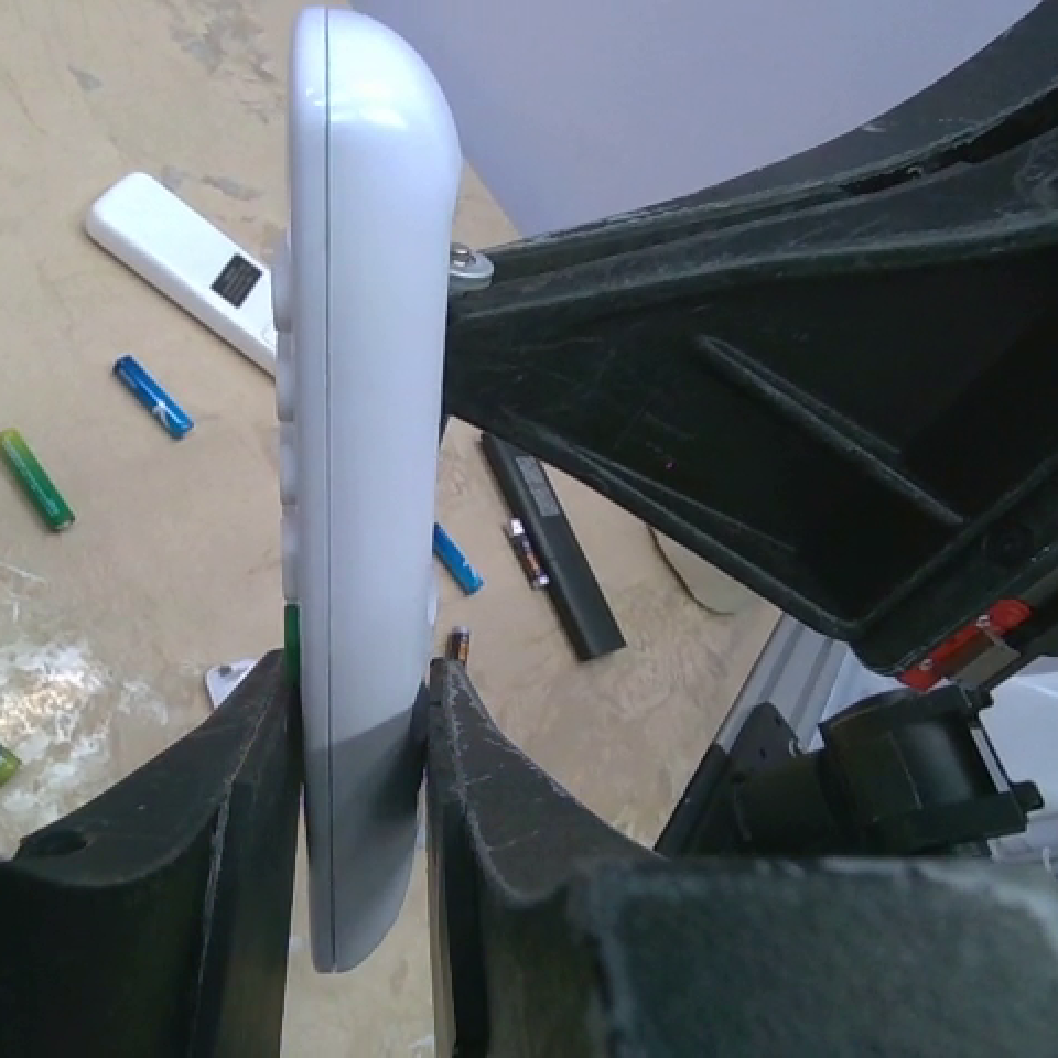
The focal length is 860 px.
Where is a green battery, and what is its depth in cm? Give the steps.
Location: (34, 479)
Opposite edges: (1, 432), (67, 528)
Span in pixels = sqrt((67 - 1)**2 + (528 - 432)**2) = 116 px
Real span ~ 4.5 cm
Distance from the camera = focal length * real span / span in pixels = 860 * 4.5 / 116 = 33.4 cm
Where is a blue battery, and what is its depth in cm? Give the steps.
Location: (162, 406)
Opposite edges: (118, 359), (186, 432)
Span in pixels = sqrt((186 - 118)**2 + (432 - 359)**2) = 100 px
Real span ~ 4.4 cm
Distance from the camera = focal length * real span / span in pixels = 860 * 4.4 / 100 = 37.8 cm
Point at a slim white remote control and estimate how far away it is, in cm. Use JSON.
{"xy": [142, 221], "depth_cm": 41.8}
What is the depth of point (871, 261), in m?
0.102
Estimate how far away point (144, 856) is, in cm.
7.2
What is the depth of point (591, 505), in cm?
58.3
